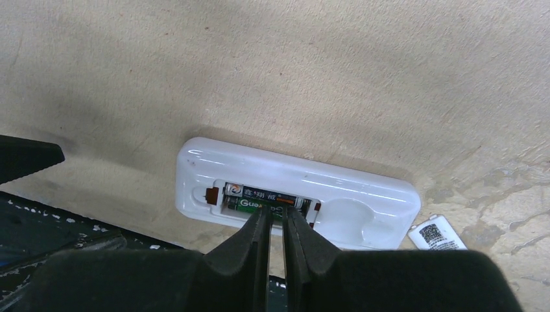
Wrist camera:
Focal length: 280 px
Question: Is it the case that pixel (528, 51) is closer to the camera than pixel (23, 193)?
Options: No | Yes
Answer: Yes

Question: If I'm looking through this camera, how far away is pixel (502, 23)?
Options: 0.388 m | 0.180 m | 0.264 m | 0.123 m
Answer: 0.123 m

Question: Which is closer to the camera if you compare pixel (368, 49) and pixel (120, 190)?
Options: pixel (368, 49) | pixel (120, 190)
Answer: pixel (368, 49)

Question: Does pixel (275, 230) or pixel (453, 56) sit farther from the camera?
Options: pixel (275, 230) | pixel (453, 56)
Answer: pixel (275, 230)

